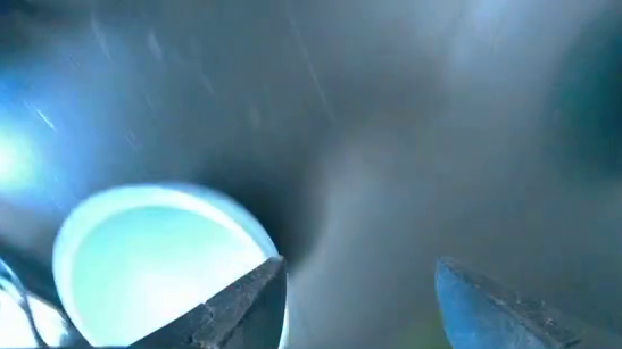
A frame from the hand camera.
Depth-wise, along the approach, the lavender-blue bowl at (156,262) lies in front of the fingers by 16.7cm.
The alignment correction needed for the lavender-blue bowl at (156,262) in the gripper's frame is 15.0cm to the left and 8.7cm down.
